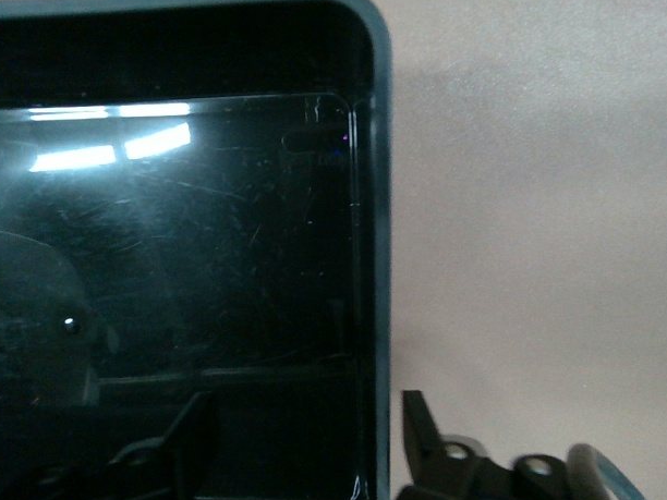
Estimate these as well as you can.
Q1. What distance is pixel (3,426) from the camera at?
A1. approx. 23.4 cm

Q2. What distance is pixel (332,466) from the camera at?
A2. approx. 22.9 cm

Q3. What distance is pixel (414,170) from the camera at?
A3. approx. 18.9 cm

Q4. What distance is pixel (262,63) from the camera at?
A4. approx. 12.0 cm

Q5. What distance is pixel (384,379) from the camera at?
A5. approx. 10.6 cm

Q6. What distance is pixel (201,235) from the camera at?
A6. approx. 19.2 cm

